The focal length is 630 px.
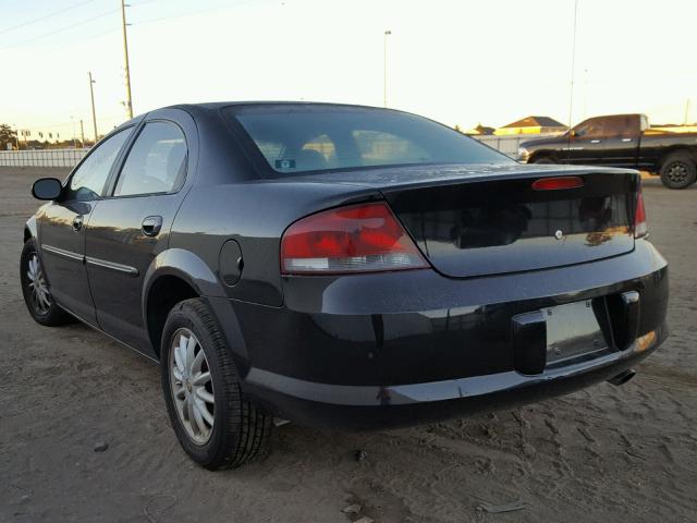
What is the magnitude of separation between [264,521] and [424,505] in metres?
0.59

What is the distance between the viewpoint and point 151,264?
2879 mm

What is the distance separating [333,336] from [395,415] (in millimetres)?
339

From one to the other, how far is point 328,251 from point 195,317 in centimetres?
78

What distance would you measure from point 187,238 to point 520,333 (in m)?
1.40

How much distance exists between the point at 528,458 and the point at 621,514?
48 cm

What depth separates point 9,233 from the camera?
34.0ft

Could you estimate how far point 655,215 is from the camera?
1086 centimetres

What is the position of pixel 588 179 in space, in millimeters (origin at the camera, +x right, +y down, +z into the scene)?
(911, -312, 2373)

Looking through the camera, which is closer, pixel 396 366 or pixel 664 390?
pixel 396 366

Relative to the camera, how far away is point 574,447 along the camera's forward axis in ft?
9.02

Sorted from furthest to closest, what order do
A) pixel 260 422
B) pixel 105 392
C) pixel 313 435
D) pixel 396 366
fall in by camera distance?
pixel 105 392 → pixel 313 435 → pixel 260 422 → pixel 396 366

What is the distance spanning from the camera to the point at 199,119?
115 inches

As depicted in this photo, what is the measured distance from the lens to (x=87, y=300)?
379 cm

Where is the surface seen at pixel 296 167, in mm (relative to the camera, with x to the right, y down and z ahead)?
(-225, -410, 2719)

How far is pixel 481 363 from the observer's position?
2.08m

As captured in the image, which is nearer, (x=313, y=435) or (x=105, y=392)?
(x=313, y=435)

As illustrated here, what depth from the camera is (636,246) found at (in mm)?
2566

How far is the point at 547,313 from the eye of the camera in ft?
7.07

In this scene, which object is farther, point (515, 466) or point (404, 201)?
point (515, 466)

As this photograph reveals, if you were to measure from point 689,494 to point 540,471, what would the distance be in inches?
21.2

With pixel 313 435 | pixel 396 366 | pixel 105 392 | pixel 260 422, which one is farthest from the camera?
pixel 105 392

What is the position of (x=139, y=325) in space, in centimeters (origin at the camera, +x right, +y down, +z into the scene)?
(-106, 32, 319)
